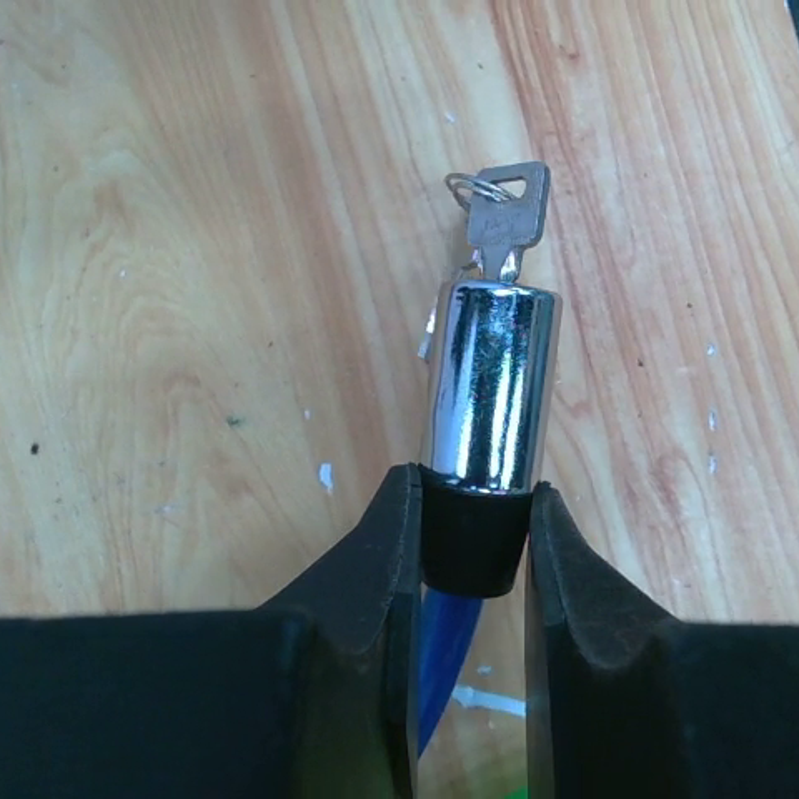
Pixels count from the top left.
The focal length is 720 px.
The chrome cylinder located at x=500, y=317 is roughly 0.9 inches across.
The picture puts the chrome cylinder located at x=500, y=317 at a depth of 5.2 inches.
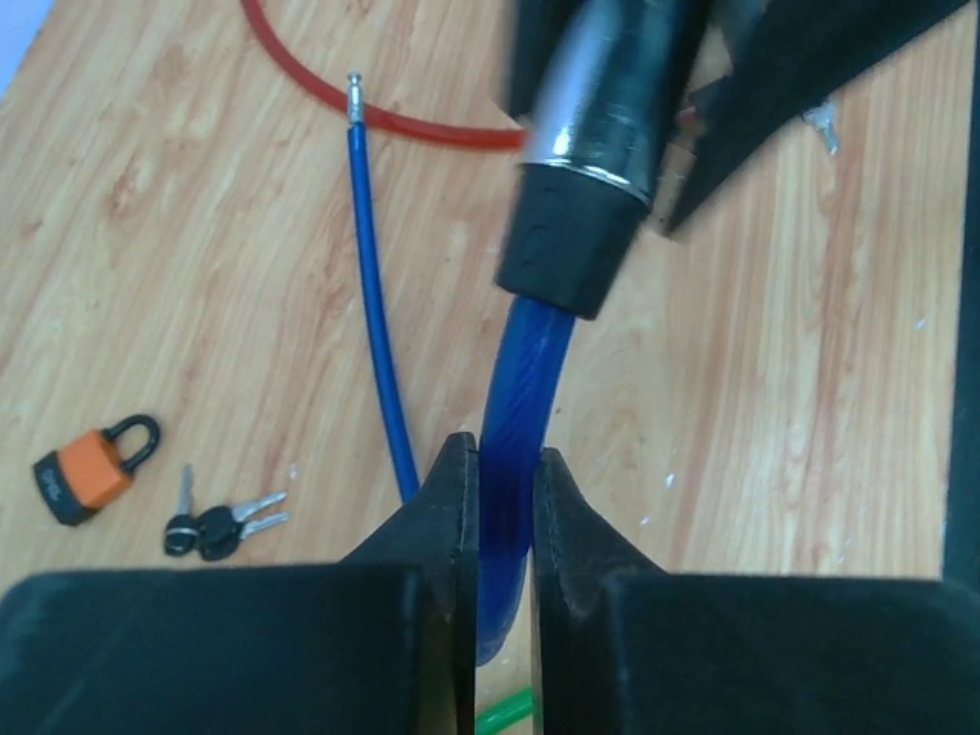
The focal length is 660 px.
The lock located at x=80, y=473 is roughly 1.7 inches across.
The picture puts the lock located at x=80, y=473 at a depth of 15.3 inches.
